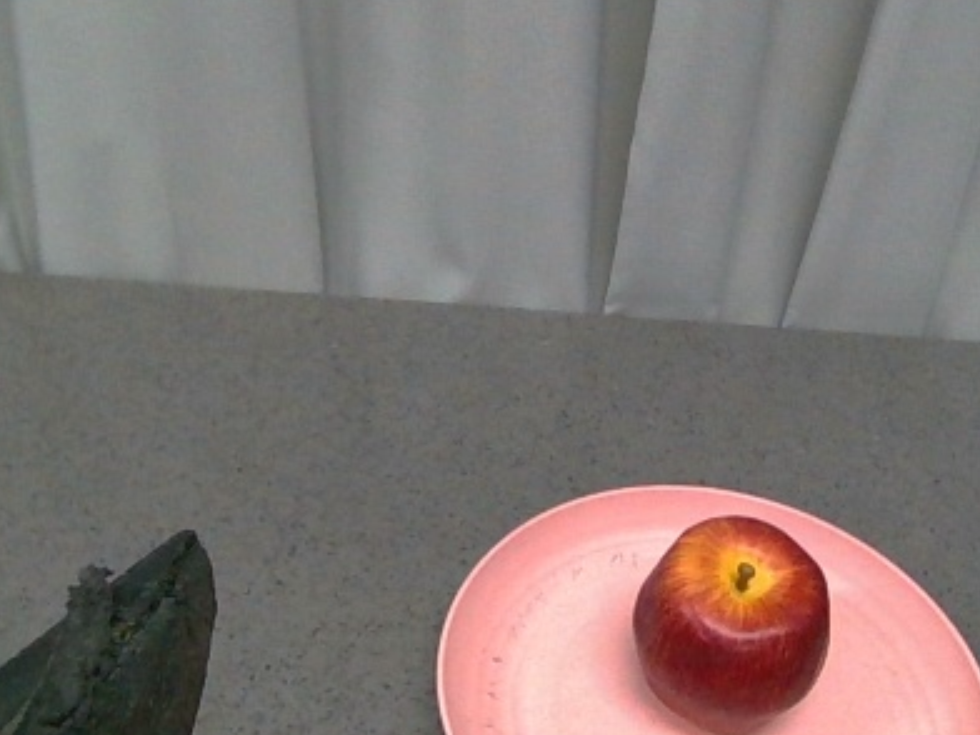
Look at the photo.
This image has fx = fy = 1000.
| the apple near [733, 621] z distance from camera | 14.9 inches |
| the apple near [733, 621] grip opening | 2.9 inches |
